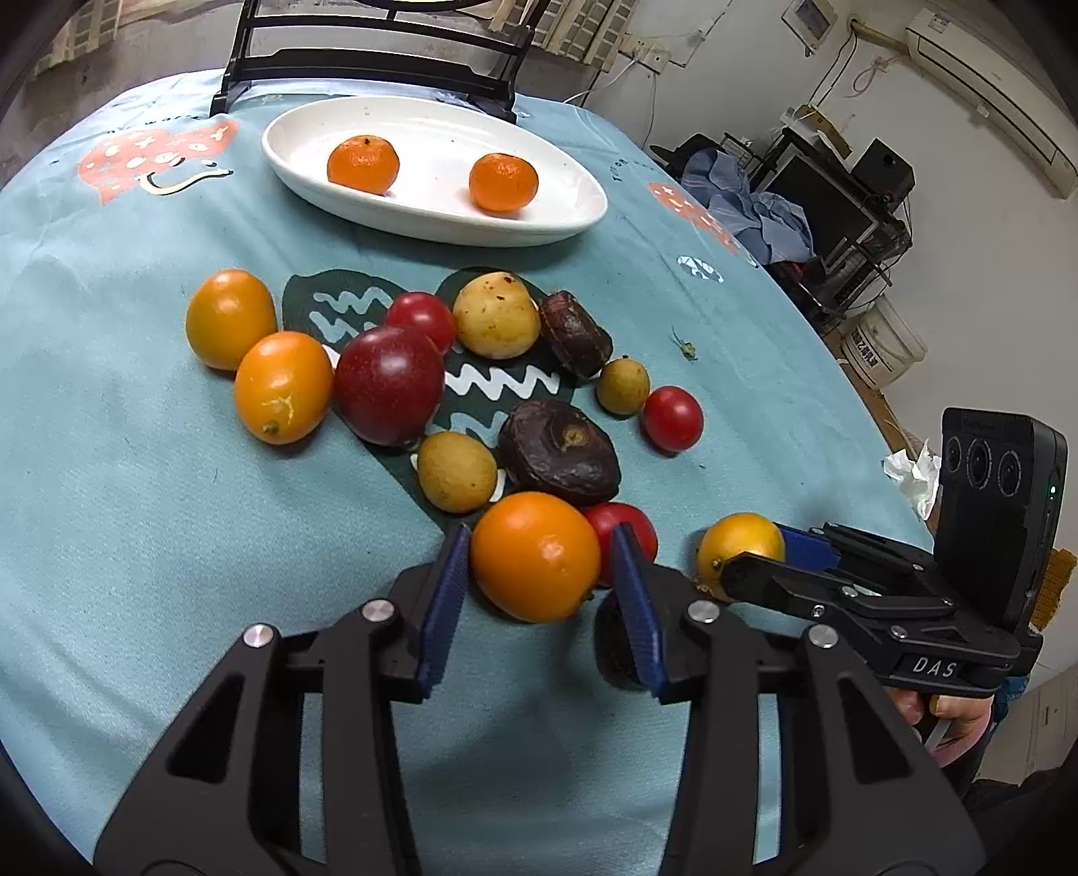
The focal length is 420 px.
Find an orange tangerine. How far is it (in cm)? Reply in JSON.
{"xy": [535, 555], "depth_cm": 10.3}
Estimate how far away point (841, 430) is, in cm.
30.3
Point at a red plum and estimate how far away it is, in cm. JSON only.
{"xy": [389, 384], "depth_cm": 12.0}
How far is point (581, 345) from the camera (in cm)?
17.9
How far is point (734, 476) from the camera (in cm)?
20.7
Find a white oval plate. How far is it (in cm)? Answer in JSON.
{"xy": [573, 201], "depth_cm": 29.3}
